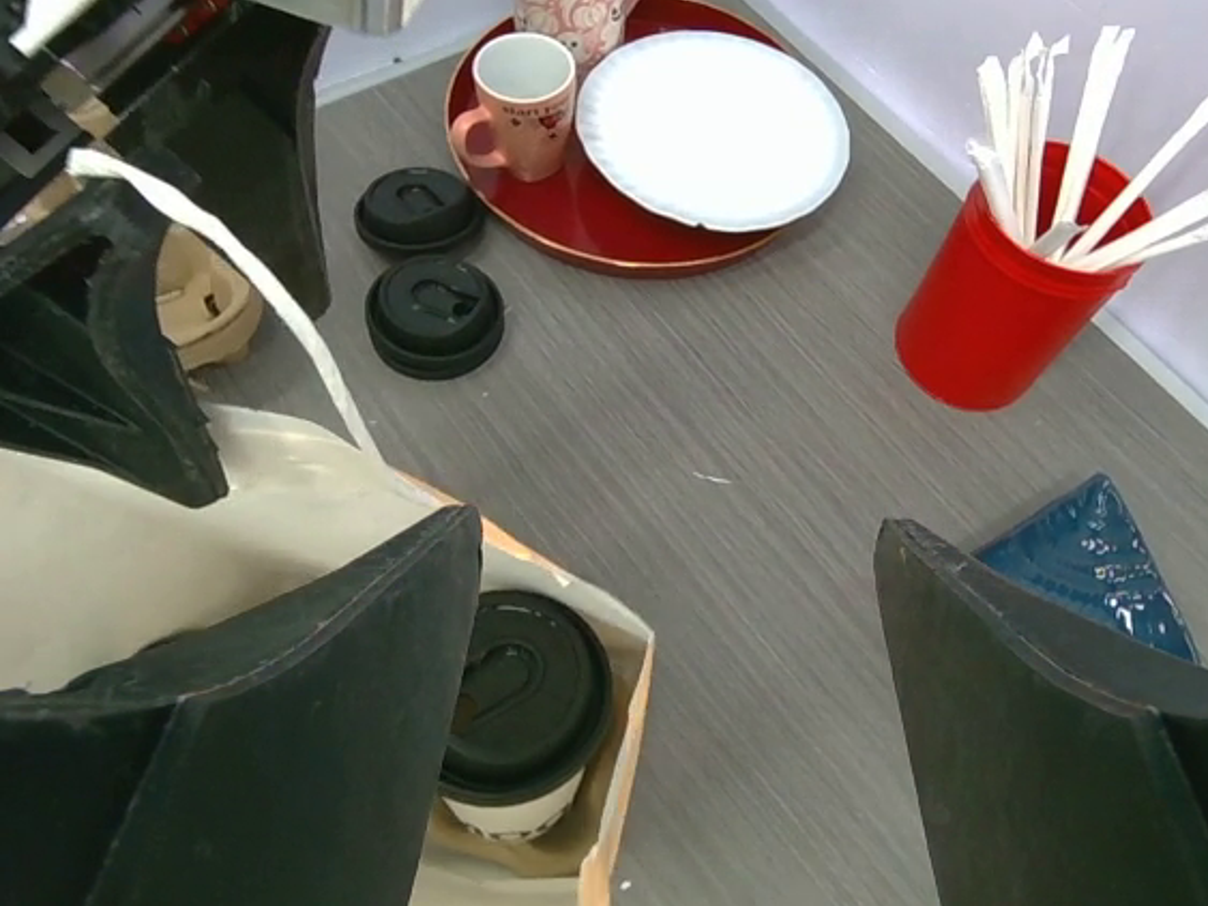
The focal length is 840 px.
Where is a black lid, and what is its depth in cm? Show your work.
Position in the image: (436, 310)
Endpoints: (365, 317), (503, 317)
Span in the image = 503 - 365 = 138 px
True span ≈ 8.8 cm
Depth = focal length · true span / span in the image = 840 · 8.8 / 138 = 53.6 cm
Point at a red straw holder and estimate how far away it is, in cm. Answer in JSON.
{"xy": [994, 310], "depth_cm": 50.9}
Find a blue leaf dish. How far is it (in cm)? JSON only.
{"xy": [1080, 554], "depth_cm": 52.6}
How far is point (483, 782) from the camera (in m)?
0.324
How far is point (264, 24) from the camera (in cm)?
21.0
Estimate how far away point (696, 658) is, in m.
0.494
